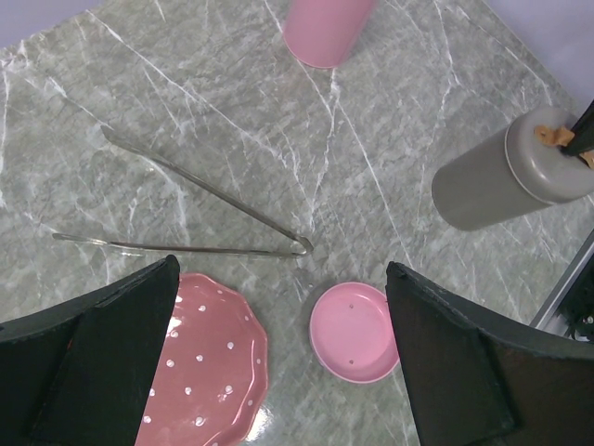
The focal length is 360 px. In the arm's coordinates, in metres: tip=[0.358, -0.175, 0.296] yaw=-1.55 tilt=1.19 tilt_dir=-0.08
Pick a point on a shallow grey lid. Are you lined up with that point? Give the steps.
Shallow grey lid: pixel (553, 177)
Going straight down, the gripper lands at: (234, 310)
Error right in the image ≈ 0.299 m
Error up in the image ≈ 0.127 m
Image right, in the arm's axes = (cos(yaw), sin(yaw)) = (cos(-1.55), sin(-1.55)) = (0.021, -1.000)
Image up, in the arm's axes = (-sin(yaw), cos(yaw)) = (1.000, 0.021)
Move = error right * image right + error up * image up = 0.299 * (0.021, -1.000) + 0.127 * (1.000, 0.021) = (0.133, -0.296) m
Target = tip + move = (0.358, -0.175) + (0.133, -0.296) = (0.491, -0.471) m
Distance to move = sqrt(0.133^2 + (-0.296)^2) = 0.325 m
Lined up (within 0.02 m)? 0.325 >= 0.02, so no
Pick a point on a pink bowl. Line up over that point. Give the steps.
Pink bowl: pixel (351, 334)
Going straight down, the gripper lands at: (234, 310)
Error right in the image ≈ 0.138 m
Error up in the image ≈ -0.025 m
Image right, in the arm's axes = (cos(yaw), sin(yaw)) = (cos(-1.55), sin(-1.55)) = (0.021, -1.000)
Image up, in the arm's axes = (-sin(yaw), cos(yaw)) = (1.000, 0.021)
Move = error right * image right + error up * image up = 0.138 * (0.021, -1.000) + (-0.025) * (1.000, 0.021) = (-0.022, -0.139) m
Target = tip + move = (0.358, -0.175) + (-0.022, -0.139) = (0.336, -0.314) m
Distance to move = sqrt((-0.022)^2 + (-0.139)^2) = 0.141 m
Already lined up (within 0.02 m)? 0.141 >= 0.02, so no
